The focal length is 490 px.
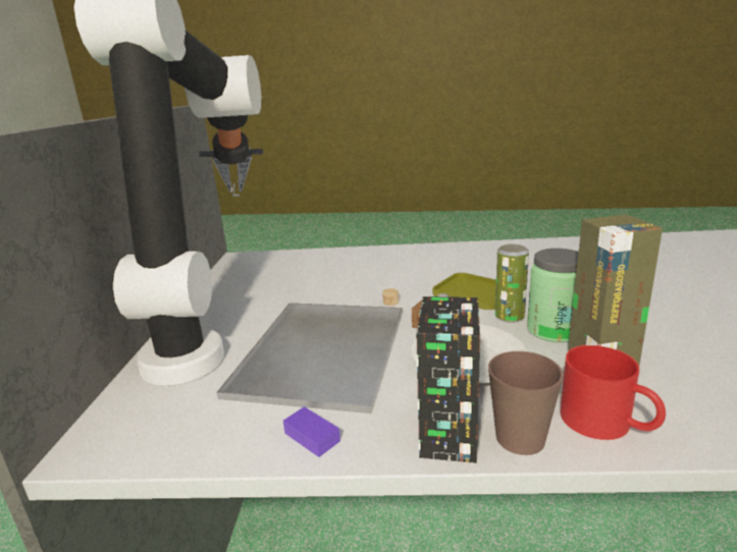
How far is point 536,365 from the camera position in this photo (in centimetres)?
59.8

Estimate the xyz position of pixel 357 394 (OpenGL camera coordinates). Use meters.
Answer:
(-0.016, -0.170, -0.699)

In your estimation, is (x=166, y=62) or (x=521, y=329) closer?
(x=166, y=62)

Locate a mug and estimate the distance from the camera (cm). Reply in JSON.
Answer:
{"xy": [603, 398], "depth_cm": 57.3}

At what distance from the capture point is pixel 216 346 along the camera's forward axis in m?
0.788

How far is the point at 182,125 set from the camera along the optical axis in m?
1.074

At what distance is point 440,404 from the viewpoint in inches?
21.55

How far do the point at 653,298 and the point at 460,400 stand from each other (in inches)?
23.42

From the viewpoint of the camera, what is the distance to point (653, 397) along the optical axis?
1.827 feet

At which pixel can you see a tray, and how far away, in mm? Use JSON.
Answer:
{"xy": [318, 359], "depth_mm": 793}

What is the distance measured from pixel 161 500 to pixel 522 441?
70.9 centimetres

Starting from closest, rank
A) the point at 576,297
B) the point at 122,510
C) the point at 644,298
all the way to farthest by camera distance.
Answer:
the point at 644,298
the point at 576,297
the point at 122,510

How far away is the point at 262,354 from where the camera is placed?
81.4 cm

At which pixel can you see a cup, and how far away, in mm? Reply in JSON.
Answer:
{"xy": [523, 406], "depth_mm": 542}

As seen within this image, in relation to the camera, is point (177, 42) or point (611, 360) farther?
point (177, 42)

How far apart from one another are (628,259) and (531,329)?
22.5cm

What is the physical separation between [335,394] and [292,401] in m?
0.063

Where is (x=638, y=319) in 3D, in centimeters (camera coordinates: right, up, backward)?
(37.4, -6.0, -68.0)

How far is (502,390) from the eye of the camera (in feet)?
1.802

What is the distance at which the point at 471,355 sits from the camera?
51.6cm
